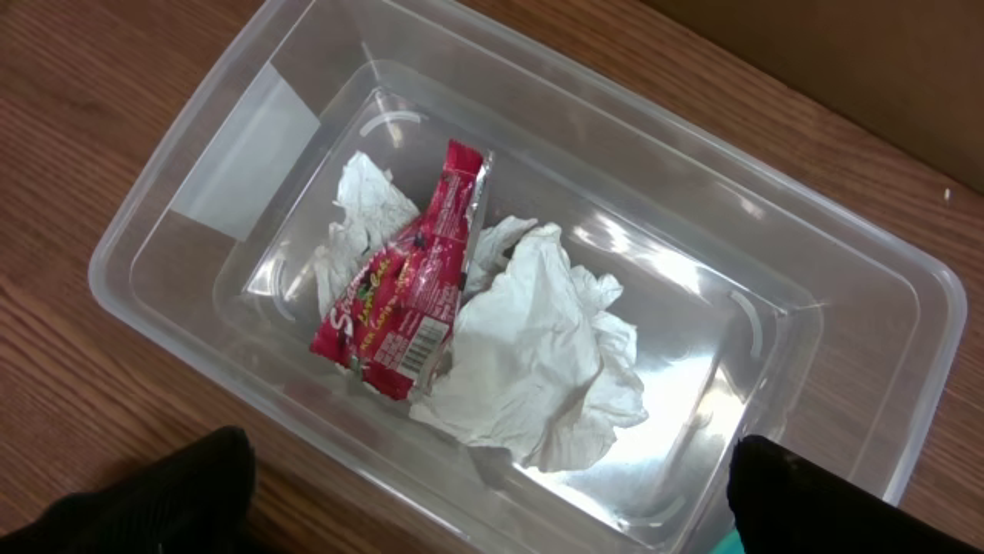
1. Estimate the left/right move needed to align the gripper with the red snack wrapper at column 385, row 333.
Options: 57 mm to the left | 57 mm to the right
57 mm to the left
2. What's the approach-axis offset to the red snack wrapper from the fingertips?
Options: 153 mm | 73 mm | 321 mm
153 mm
